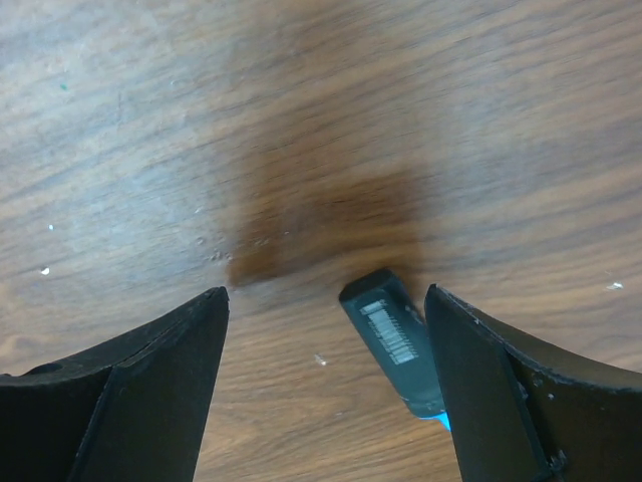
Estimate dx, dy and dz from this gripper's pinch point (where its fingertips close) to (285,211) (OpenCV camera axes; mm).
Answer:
(-14, -31, -5)

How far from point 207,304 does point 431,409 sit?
112mm

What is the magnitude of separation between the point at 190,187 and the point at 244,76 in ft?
0.14

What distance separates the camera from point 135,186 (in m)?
0.14

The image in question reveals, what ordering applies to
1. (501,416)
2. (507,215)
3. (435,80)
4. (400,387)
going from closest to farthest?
(501,416), (435,80), (507,215), (400,387)

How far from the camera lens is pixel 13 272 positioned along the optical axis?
0.15m

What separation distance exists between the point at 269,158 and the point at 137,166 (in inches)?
1.78

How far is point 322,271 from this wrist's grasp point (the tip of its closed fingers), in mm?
11

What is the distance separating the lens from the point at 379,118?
0.13m

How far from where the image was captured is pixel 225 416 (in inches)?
7.81

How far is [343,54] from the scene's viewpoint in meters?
0.12

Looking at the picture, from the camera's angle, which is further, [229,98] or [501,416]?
[229,98]

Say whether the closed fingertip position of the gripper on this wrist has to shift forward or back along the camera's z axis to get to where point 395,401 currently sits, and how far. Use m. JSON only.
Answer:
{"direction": "forward", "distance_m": 0.047}

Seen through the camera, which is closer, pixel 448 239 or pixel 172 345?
pixel 172 345

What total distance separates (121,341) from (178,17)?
3.60 inches

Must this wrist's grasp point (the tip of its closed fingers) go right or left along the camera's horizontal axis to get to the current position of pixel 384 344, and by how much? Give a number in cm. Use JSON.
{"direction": "right", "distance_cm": 2.4}

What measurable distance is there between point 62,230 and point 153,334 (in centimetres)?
8.1

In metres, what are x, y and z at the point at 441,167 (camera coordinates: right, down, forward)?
(0.039, -0.028, 0.137)

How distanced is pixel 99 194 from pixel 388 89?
4.18 inches

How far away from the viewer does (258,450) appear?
0.700ft

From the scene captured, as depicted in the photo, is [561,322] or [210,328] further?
[561,322]

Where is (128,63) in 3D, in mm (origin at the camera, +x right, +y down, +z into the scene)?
(-61, -56, 119)

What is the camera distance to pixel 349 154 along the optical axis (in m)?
0.13

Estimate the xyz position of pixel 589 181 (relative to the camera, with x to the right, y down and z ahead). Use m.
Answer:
(0.094, -0.024, 0.141)

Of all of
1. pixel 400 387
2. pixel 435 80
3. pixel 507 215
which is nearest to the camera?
pixel 435 80

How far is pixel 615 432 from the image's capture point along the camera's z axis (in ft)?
0.17

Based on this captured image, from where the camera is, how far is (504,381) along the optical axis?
8.1cm
